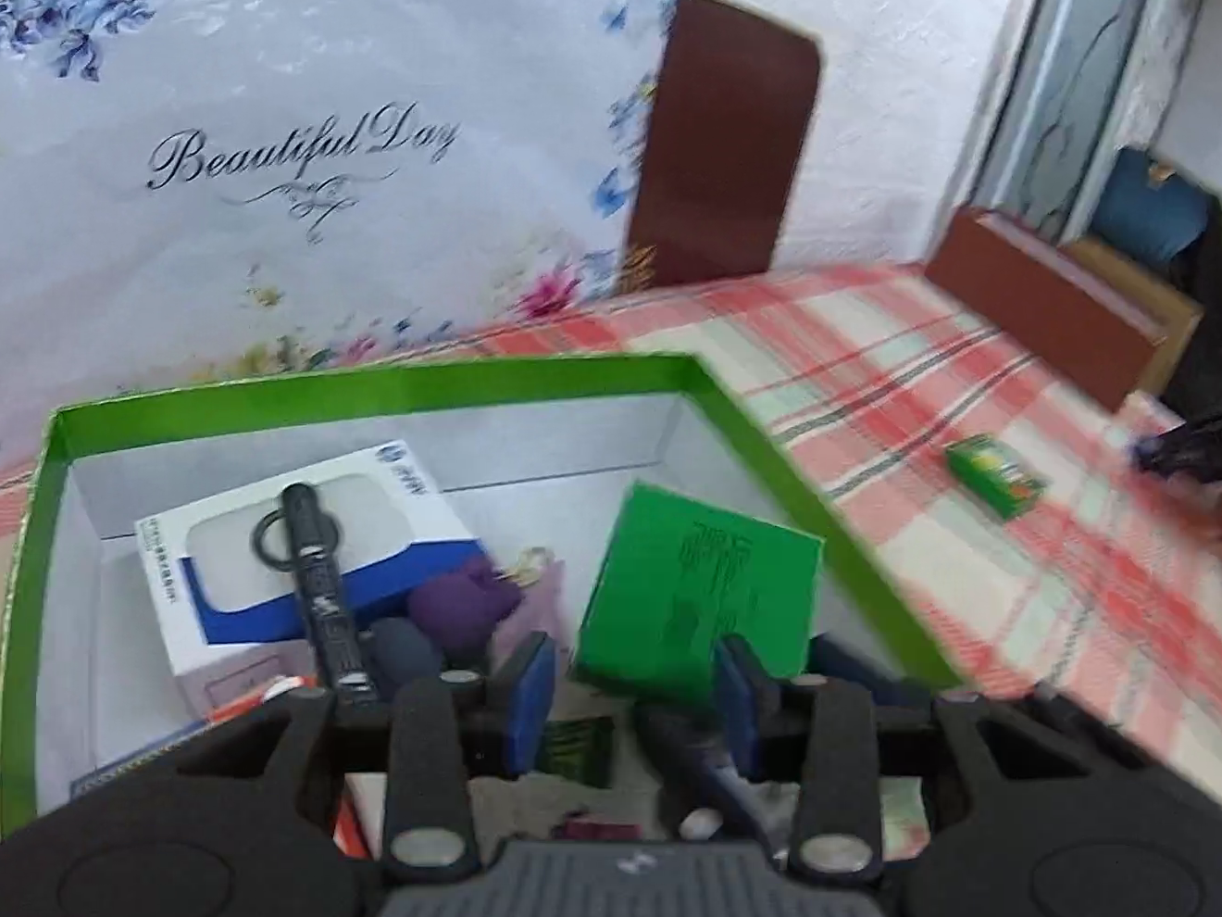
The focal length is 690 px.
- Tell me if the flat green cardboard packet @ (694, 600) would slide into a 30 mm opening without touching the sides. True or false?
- false
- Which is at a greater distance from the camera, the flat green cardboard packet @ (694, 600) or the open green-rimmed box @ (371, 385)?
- the open green-rimmed box
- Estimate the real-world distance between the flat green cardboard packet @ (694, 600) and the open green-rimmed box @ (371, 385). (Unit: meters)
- about 0.155 m
